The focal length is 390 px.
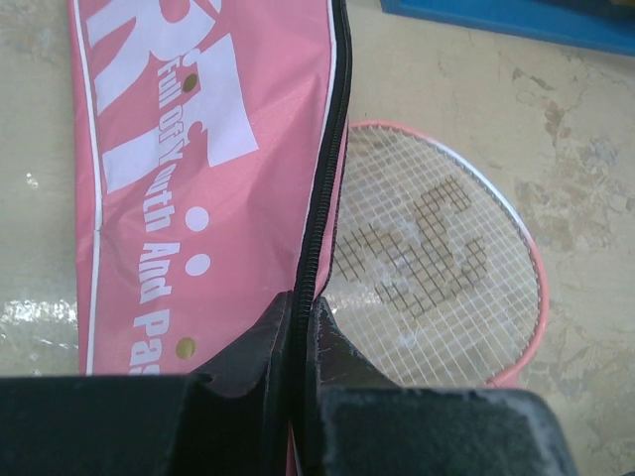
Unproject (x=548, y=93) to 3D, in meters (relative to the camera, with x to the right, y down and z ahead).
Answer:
(0.291, -0.191, 0.496)

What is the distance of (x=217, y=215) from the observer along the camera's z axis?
166mm

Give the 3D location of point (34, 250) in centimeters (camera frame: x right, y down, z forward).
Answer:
(-19.3, 0.6, 25.4)

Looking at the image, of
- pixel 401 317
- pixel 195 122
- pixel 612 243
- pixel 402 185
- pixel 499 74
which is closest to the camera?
pixel 195 122

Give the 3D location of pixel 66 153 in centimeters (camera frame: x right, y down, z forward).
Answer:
(-18.8, -6.5, 28.0)

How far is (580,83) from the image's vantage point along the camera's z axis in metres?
0.529

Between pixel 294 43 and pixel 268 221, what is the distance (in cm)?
8.1

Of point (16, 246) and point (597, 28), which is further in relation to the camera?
point (597, 28)

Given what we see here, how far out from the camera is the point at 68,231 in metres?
0.264

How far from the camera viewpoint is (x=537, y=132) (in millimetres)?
464

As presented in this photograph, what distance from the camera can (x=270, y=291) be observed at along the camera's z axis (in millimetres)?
148

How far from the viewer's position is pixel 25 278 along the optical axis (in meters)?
0.248

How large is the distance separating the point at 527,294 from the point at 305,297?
0.331 meters

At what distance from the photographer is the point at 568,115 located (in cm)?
49.6

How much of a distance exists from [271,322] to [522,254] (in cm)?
36.1

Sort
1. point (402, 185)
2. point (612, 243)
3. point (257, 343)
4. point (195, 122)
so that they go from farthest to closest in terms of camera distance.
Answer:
1. point (612, 243)
2. point (402, 185)
3. point (195, 122)
4. point (257, 343)

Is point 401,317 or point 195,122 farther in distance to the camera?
point 401,317

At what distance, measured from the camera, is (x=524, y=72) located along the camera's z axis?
494mm

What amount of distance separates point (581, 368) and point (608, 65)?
18.30 inches

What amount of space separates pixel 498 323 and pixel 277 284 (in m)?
0.282

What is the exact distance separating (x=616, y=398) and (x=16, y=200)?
0.539 metres

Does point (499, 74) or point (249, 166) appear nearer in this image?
point (249, 166)

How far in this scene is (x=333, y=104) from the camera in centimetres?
15.3
